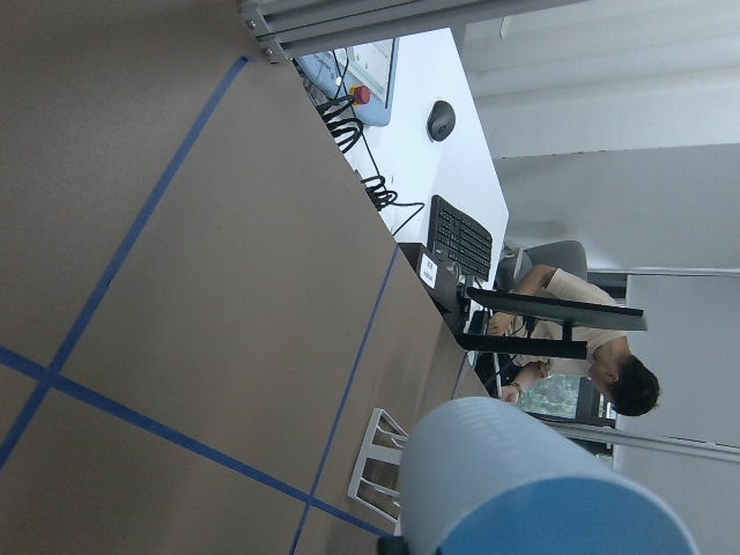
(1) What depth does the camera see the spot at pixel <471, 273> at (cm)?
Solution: 142.3 cm, roughly.
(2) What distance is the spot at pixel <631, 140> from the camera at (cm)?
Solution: That's 215.0 cm.
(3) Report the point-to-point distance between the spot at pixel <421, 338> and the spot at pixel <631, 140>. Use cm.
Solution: I get 166.5 cm.
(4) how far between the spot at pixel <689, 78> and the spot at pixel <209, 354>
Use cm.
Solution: approx 238.7 cm
